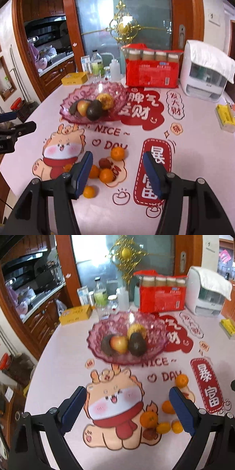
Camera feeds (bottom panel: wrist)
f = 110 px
To pick up the apple located at <119, 343>, how wide is it across (inches)? Digits only. -> 2.2
How much distance lies between the apple located at <119, 343> and the dark avocado located at <137, 345>, point to point (inches)? Digits only. -> 2.2
Depth estimate for the apple located at <119, 343>, please. Give it in inches. Digits only. -> 13.4
